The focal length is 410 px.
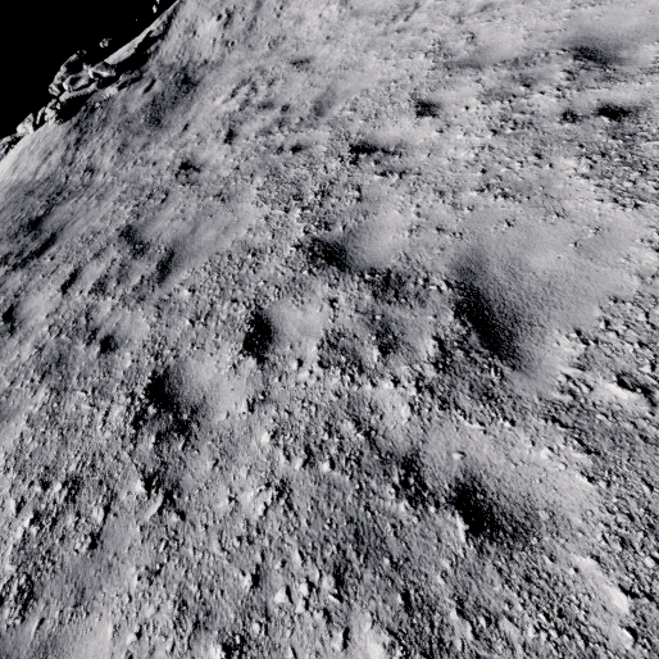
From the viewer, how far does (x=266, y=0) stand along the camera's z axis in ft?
44.4

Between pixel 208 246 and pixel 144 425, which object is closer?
pixel 144 425

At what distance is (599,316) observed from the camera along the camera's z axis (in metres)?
2.78

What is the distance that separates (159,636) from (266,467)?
1.09 m

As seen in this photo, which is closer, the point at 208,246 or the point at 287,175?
the point at 208,246

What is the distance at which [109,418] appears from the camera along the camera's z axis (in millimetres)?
3698

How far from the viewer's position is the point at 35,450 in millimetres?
3737

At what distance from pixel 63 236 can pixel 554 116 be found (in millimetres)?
8238

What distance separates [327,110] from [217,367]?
539 cm

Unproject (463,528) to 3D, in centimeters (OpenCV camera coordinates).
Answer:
(70, 104, 223)

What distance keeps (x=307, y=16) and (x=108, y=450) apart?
1306 centimetres

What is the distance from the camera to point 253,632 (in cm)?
221

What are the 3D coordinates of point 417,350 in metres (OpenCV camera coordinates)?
(0.64, 0.15, 3.09)

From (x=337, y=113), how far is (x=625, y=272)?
536 centimetres

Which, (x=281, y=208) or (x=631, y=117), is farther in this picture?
(x=281, y=208)

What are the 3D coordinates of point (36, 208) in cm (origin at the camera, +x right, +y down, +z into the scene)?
(-719, -297, 957)

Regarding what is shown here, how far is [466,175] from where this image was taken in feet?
14.4

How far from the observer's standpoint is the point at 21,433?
156 inches

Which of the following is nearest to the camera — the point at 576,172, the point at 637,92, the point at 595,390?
the point at 595,390

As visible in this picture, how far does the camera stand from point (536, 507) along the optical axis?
2186 mm

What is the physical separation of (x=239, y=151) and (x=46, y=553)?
6.63 metres

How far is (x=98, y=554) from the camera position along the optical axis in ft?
9.19

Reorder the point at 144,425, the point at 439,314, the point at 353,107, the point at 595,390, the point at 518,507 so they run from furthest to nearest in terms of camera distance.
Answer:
the point at 353,107 → the point at 144,425 → the point at 439,314 → the point at 595,390 → the point at 518,507
